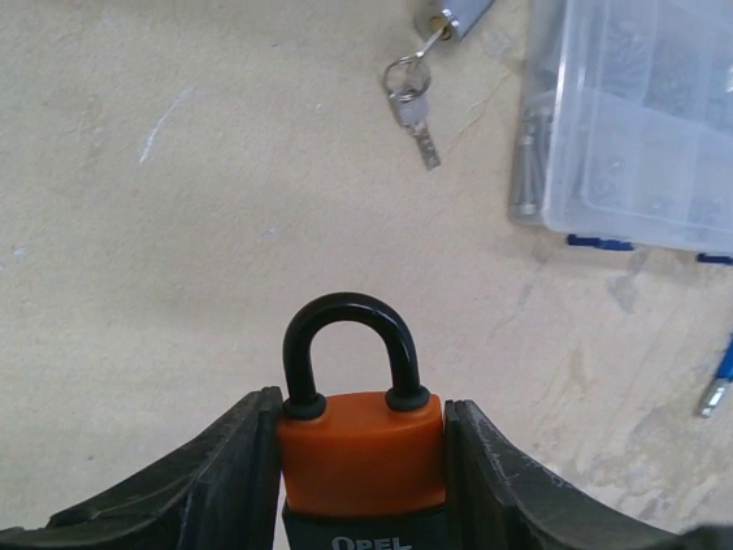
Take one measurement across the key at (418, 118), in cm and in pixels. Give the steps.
Actual size ≈ 5.1 cm
Edge pixels: (400, 59), (434, 167)
Size in the image = sqrt((434 - 400)^2 + (167 - 59)^2) = 113 px
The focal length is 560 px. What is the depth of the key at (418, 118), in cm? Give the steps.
Depth = focal length * actual size / size in the image = 560 * 5.1 / 113 = 25.3 cm
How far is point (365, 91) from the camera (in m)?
0.252
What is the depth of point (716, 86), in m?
0.310
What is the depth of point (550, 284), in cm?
32.4
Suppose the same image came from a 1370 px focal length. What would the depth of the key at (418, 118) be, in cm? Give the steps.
Depth = focal length * actual size / size in the image = 1370 * 5.1 / 113 = 61.8 cm
